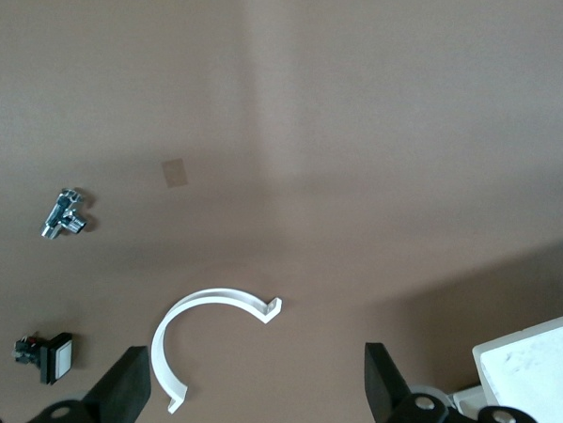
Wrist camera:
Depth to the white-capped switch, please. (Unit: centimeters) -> Roughly 41.7 centimeters from the viewpoint.
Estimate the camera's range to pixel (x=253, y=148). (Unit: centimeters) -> 39.9 centimeters.
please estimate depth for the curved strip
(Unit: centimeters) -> Close to 44.6 centimeters.
